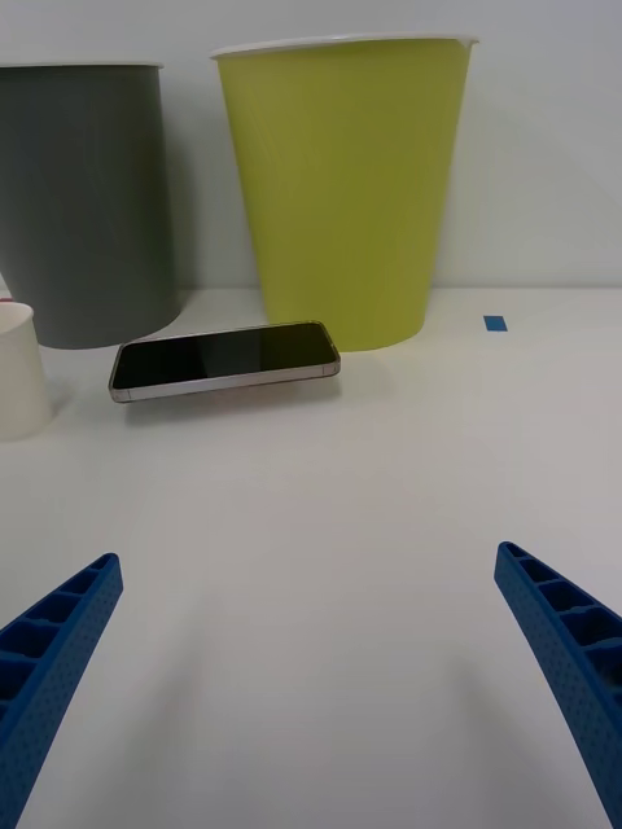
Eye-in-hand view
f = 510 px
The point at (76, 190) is 5.6in above the table.
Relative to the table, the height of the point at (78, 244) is 3.9in.
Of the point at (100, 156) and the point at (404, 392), the point at (404, 392) is lower.
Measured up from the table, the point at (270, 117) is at 7.3in.
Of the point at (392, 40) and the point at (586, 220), the point at (392, 40) is higher.
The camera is 7.9in above the table.
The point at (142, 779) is 0.0in above the table.
